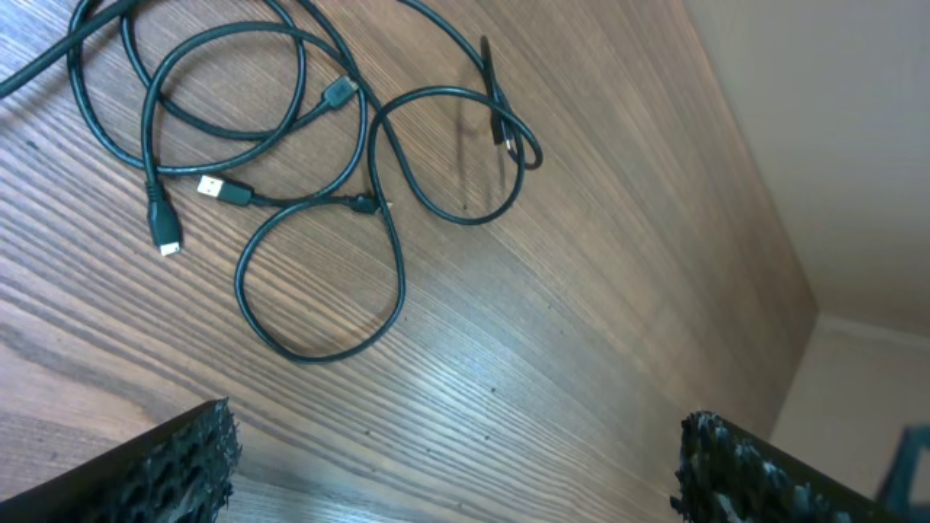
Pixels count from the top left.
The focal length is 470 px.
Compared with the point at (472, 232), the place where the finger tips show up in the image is lower.
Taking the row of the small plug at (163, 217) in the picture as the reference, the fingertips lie below it.
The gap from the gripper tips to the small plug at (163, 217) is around 25.9 cm.
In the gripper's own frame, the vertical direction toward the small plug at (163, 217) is down.
